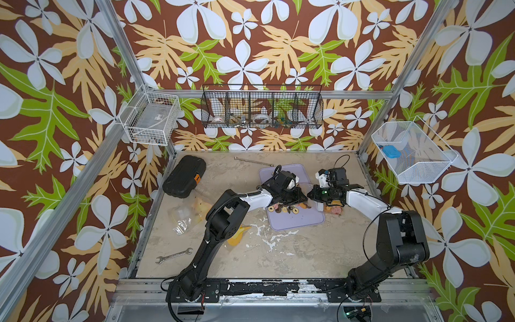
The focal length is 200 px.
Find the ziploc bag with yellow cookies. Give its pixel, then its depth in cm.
(180, 218), 95.3 cm
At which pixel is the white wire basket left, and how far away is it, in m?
(150, 118), 0.870 m
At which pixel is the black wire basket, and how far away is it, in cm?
(290, 106), 98.8 cm
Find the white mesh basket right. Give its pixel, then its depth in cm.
(424, 157), 78.6 cm
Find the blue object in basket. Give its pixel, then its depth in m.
(390, 151), 0.865 m
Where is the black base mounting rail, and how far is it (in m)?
(336, 290), 0.755 m
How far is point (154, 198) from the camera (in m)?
1.074
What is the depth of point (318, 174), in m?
0.897
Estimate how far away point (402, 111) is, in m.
0.919
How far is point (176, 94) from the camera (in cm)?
92.9
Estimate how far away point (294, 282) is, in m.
0.783
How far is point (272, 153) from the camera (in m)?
1.248
